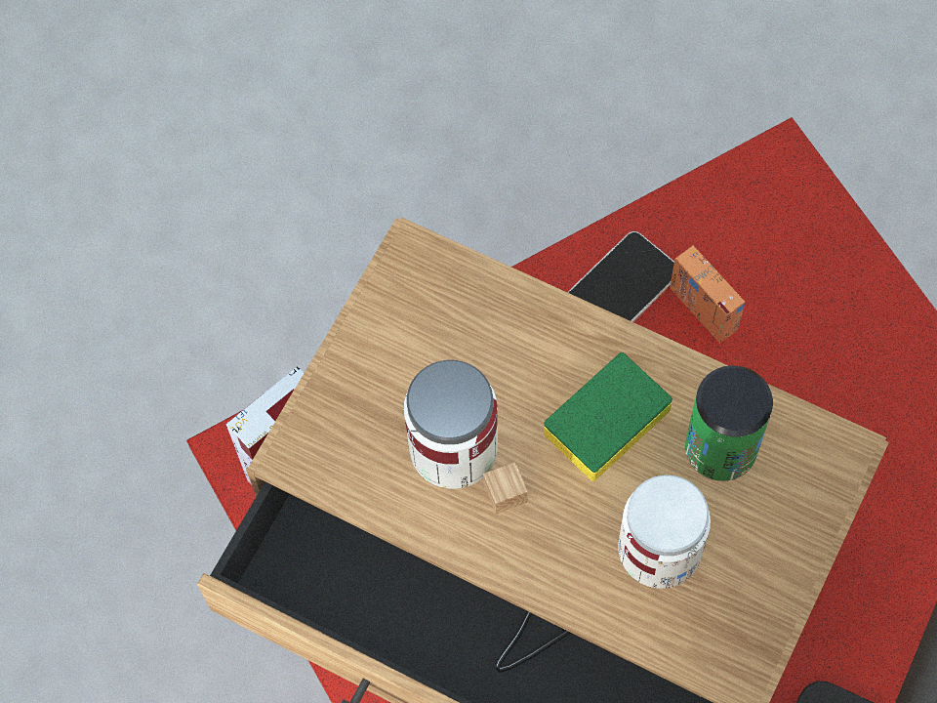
What's nearer the camera in this picture, the block at (x=506, y=487) or the box at (x=707, y=294)?
the block
What's the range from the camera to point (x=99, y=127)? (in metres)
~3.0 meters
In this picture, how far from the camera is the jar at (x=664, y=531)? (in metres)
~1.6 meters
State how much farther from the camera point (x=749, y=328) is than point (x=675, y=416). (in metres)
~0.4 meters
How far is the sponge at (x=607, y=416) from the box at (x=707, y=294)? (in metres)
~0.4 meters
How far from the camera would you say the sponge at (x=607, y=416) is? (in metres)
~1.8 meters
Determine whether point (x=639, y=535) is positioned at a distance of less than 0.8 meters from the camera. True or false?
false
What's the distance to point (x=382, y=498) from the camera position? (in metres)
~1.8 meters
